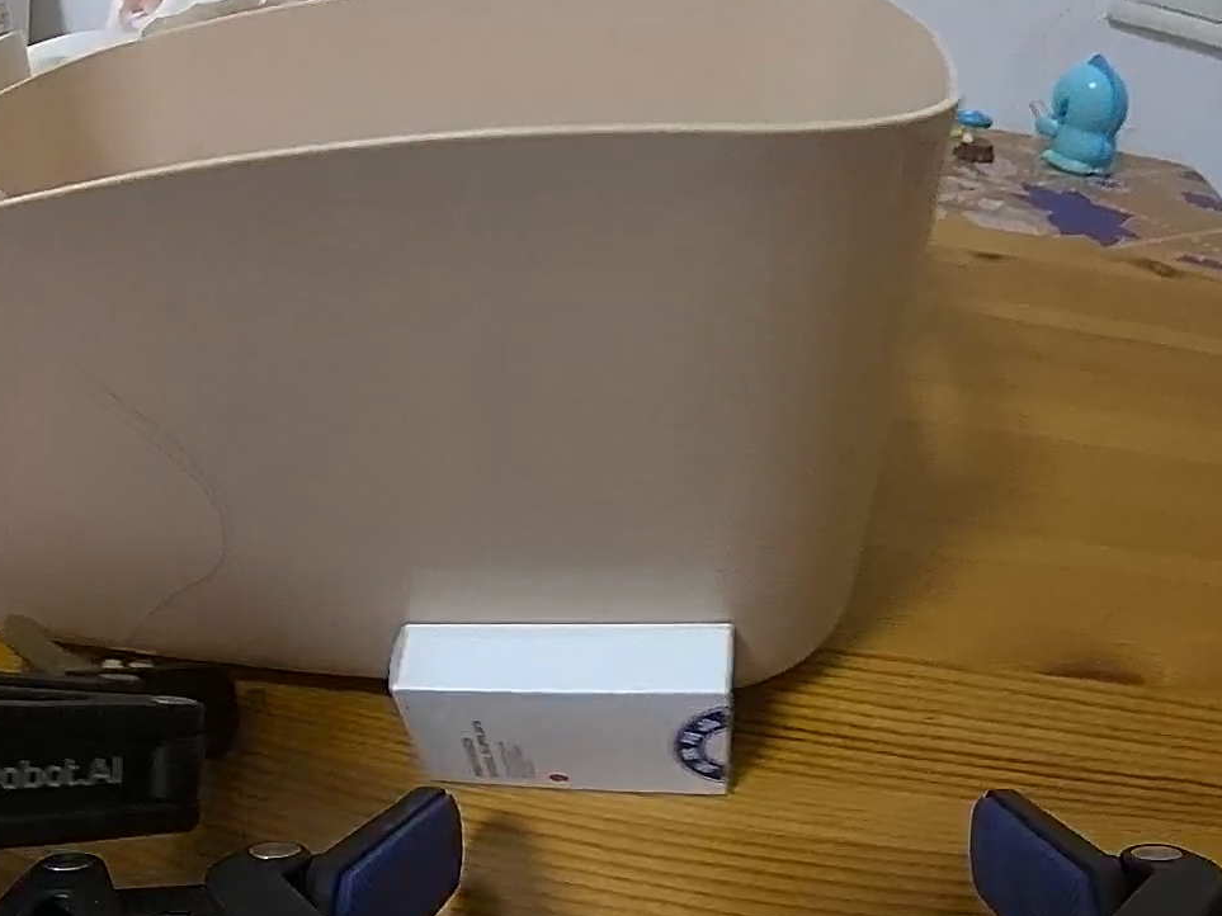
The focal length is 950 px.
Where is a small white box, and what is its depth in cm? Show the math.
Pixel: (618, 709)
Endpoints: (399, 707), (730, 707)
Span in pixels = 730 - 399 = 331 px
True span ≈ 5.8 cm
Distance from the camera = focal length * true span / span in pixels = 950 * 5.8 / 331 = 16.6 cm
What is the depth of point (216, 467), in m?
0.139
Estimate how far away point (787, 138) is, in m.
0.104
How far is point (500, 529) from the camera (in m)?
0.148
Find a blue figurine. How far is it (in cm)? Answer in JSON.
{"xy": [1090, 102], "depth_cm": 44.5}
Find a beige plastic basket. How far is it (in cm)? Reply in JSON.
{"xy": [343, 320], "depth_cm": 11.9}
